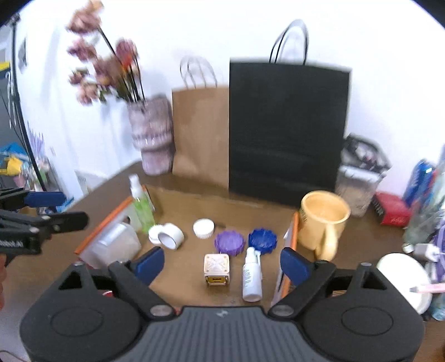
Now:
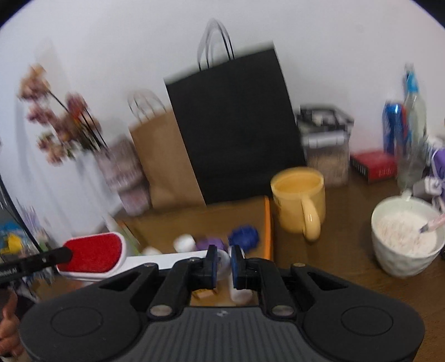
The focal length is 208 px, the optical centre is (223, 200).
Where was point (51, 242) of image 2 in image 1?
[51, 173]
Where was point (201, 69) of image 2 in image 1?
[270, 61]
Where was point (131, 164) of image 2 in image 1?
[163, 125]
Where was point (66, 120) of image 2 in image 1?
[110, 63]
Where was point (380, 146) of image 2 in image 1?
[401, 193]
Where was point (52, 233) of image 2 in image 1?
[55, 164]
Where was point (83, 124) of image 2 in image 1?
[128, 74]
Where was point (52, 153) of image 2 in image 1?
[83, 91]
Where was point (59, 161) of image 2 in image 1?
[89, 102]
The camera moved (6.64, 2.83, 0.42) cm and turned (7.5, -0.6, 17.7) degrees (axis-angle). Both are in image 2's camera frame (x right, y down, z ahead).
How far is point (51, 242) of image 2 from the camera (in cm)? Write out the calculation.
In image 1: (51, 173)
Lens distortion: too large to triangulate
Depth by eye ~ 139.0 cm
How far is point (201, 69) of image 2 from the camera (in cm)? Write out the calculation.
In image 1: (270, 61)
Lens distortion: too large to triangulate
Depth by eye ~ 37.0 cm
